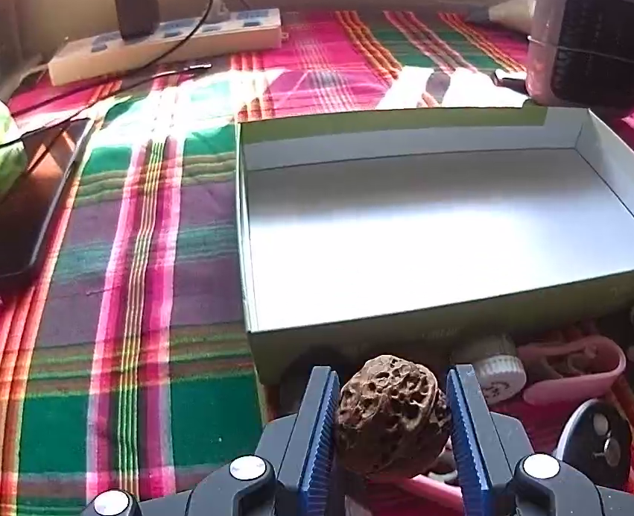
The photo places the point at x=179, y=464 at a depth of 0.16 metres.
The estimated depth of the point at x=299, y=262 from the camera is 0.22 metres.
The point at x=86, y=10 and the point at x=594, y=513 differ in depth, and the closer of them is the point at x=594, y=513.
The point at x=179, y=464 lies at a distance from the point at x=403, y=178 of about 0.20 metres.
